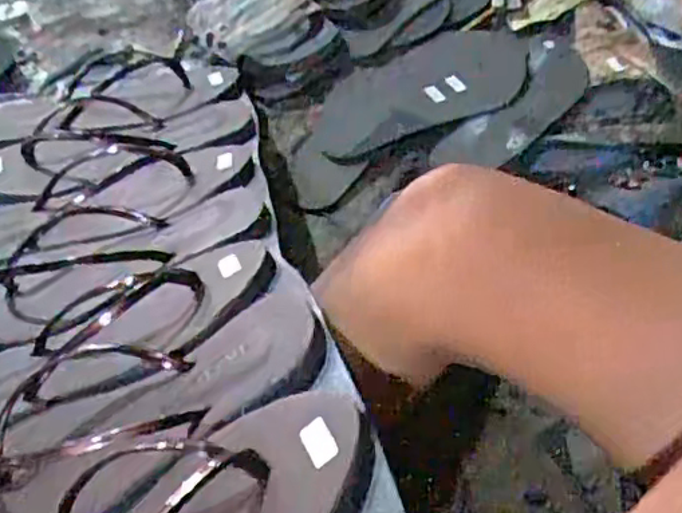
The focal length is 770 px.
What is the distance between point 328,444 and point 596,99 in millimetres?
569

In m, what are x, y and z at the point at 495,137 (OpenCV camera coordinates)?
(0.148, -0.114, 0.735)

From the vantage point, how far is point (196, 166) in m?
0.643

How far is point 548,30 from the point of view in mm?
842

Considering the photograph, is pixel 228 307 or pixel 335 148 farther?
pixel 335 148

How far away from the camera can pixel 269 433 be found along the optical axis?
14.44 inches

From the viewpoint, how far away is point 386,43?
798 mm

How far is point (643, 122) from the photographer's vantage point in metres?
0.757

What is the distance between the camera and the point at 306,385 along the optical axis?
38.1cm

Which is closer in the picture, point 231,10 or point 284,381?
point 284,381

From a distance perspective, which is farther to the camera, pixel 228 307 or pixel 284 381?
pixel 228 307

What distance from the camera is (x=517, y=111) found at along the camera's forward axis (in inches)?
30.21

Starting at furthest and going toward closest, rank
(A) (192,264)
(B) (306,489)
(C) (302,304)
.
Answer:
(A) (192,264) → (C) (302,304) → (B) (306,489)

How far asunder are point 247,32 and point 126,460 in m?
0.513

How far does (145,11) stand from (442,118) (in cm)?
32.5

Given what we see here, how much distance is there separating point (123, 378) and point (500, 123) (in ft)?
1.500

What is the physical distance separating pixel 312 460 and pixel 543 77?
0.574m

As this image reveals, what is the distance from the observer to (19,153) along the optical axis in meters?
0.689

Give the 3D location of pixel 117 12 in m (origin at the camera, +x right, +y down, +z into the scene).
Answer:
(-0.241, -0.264, 0.878)

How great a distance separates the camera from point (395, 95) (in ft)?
2.517

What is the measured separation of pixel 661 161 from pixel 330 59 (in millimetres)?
338

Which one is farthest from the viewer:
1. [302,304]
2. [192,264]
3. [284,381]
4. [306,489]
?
[192,264]

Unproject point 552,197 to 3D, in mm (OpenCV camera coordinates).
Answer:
(116, -32, 416)
